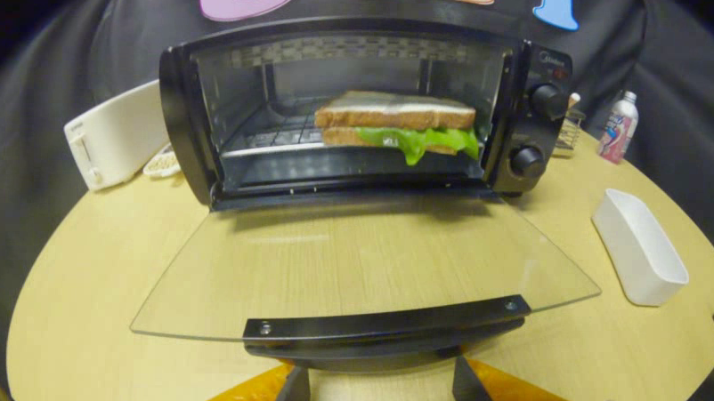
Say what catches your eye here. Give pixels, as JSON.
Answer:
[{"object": "door handle", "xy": [385, 329]}]

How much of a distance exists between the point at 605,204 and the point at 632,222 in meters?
0.062

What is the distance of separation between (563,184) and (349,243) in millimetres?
320

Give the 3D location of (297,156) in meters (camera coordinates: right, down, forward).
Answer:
(-0.055, -0.049, 0.268)

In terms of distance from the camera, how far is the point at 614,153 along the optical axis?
16.72 inches

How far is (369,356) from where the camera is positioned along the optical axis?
0.373ft

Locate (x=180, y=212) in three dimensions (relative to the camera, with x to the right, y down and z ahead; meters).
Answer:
(-0.194, 0.005, 0.280)

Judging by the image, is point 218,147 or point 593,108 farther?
point 593,108

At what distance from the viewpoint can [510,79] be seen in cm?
19.8

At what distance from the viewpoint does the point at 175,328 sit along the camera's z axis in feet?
0.540

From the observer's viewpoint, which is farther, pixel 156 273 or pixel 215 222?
pixel 215 222

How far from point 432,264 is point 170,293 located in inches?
8.47

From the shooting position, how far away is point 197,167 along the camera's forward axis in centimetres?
21.7

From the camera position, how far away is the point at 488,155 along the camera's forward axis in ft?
0.800

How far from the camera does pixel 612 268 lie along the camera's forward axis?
8.07 inches

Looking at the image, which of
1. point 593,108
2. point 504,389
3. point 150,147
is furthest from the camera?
point 593,108

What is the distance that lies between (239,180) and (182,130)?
7.9 cm

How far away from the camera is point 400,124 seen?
0.198 m
